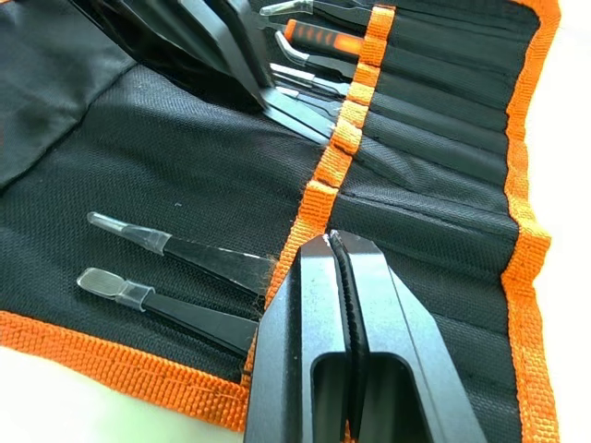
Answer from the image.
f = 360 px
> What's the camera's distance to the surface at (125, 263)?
Depth: 105 millimetres.
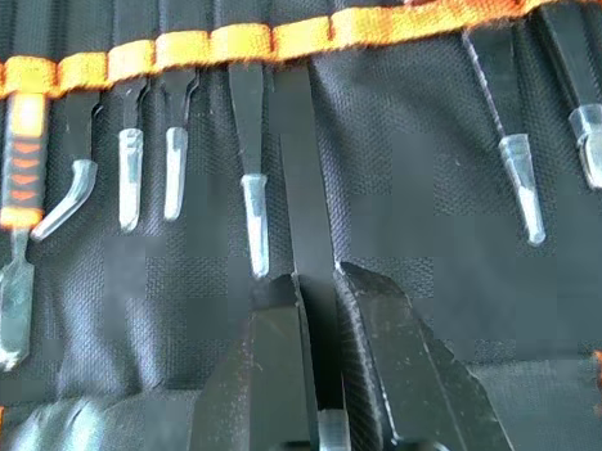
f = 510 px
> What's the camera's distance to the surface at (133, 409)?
Depth: 109 millimetres.
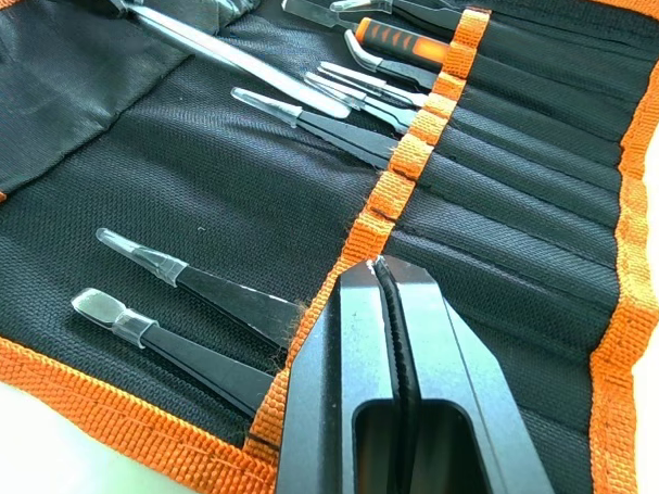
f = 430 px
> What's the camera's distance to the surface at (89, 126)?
Depth: 127 millimetres.
